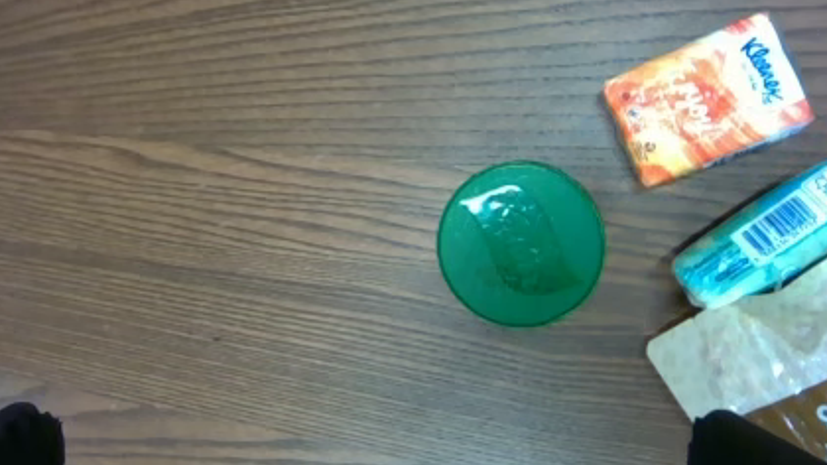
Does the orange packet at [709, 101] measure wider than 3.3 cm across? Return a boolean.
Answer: true
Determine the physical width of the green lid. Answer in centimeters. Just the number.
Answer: 6.3
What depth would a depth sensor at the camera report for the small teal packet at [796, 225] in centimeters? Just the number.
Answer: 25.1
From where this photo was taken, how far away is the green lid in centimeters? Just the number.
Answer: 24.8
